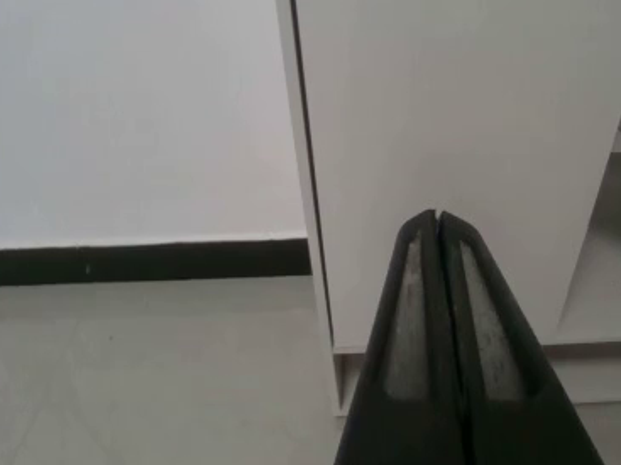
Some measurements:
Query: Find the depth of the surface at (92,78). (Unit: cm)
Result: 69.3 centimetres.
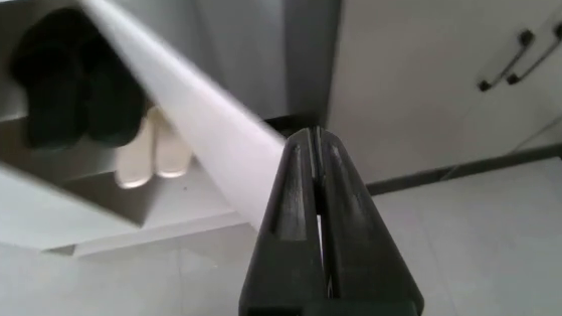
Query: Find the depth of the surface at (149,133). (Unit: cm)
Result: 70.5 centimetres.
